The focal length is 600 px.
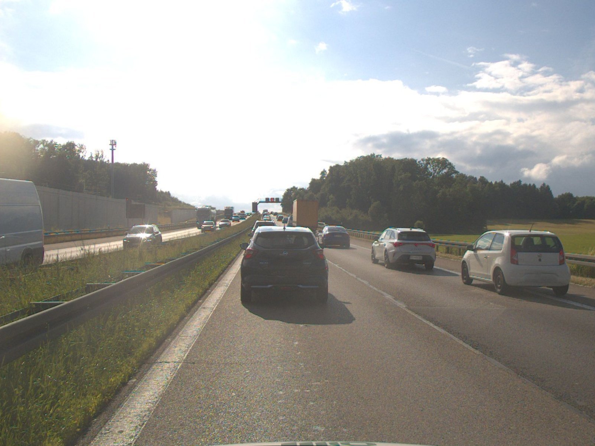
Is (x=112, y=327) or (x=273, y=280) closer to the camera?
(x=112, y=327)

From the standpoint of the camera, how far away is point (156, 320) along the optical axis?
8.36m

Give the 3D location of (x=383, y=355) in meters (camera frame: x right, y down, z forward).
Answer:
(1.03, 1.51, 7.22)

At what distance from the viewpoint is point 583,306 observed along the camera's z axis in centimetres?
1212

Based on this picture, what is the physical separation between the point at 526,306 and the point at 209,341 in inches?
275

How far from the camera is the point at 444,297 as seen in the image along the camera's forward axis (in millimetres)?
13235

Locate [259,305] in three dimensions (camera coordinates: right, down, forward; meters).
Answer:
(-0.73, 1.50, 11.47)

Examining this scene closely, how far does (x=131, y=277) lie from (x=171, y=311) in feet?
2.65

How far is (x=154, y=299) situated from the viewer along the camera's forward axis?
960 centimetres

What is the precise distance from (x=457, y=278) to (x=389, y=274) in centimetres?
209

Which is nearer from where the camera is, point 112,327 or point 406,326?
point 112,327

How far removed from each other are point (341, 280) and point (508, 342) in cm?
904

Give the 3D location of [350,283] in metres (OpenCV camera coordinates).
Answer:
(1.40, 1.52, 15.77)

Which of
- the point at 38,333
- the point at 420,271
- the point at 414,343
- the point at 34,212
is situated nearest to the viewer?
the point at 38,333

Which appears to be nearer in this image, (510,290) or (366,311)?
(366,311)

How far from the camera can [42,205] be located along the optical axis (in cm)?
1760

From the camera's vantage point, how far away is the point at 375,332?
28.6ft

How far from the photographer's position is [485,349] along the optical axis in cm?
762

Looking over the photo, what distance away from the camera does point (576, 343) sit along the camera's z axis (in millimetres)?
8029

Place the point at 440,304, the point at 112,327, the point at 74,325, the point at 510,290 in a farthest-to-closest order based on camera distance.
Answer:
the point at 510,290 → the point at 440,304 → the point at 112,327 → the point at 74,325

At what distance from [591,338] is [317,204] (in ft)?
204

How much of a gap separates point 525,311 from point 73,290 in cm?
784

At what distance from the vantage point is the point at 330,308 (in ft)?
36.2
